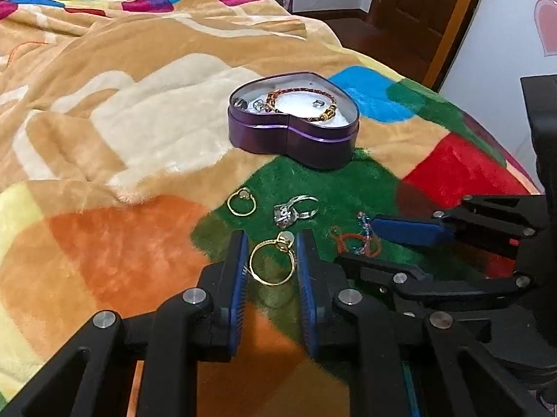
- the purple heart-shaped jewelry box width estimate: 10cm
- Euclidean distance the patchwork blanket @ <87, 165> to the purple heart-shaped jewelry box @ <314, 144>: 17cm
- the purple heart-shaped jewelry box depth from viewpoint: 20cm
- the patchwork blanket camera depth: 20cm
